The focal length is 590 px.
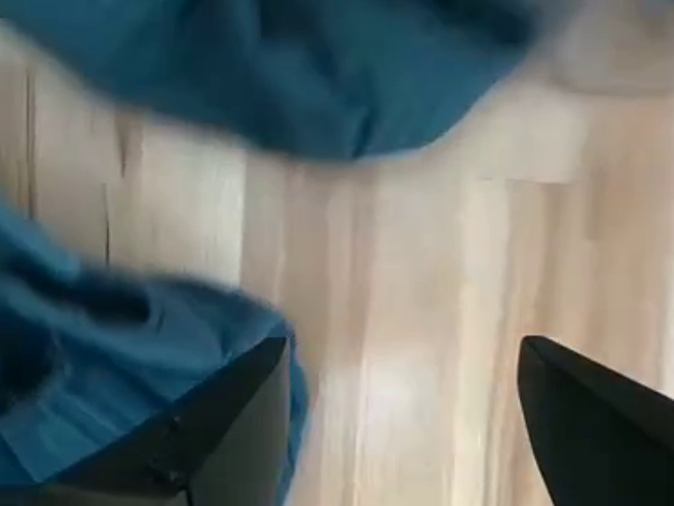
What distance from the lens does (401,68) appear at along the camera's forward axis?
0.18 m

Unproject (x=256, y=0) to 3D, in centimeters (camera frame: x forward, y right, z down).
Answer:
(18.6, -2.5, -7.9)

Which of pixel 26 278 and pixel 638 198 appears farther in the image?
pixel 638 198

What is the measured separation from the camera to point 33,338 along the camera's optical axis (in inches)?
8.75

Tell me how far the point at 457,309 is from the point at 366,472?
2.91 inches

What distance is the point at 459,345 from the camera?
0.23 metres

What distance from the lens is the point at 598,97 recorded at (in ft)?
0.72

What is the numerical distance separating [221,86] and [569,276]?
0.479ft

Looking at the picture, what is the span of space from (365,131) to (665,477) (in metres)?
0.14

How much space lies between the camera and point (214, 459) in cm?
6.4

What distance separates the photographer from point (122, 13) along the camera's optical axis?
19.4 cm

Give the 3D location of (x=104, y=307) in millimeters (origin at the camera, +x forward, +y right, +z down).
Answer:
(182, -71, 17)

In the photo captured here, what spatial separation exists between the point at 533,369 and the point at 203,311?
0.12 metres

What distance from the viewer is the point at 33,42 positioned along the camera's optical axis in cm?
20.3

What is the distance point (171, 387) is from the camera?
21.9cm

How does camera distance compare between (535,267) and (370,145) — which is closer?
(370,145)

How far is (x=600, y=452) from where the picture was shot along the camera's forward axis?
0.249 ft

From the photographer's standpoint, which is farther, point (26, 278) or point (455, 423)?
point (455, 423)

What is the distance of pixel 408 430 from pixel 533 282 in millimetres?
75

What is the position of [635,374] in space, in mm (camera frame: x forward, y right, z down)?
(216, 113, 46)

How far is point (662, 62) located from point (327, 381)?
0.579ft
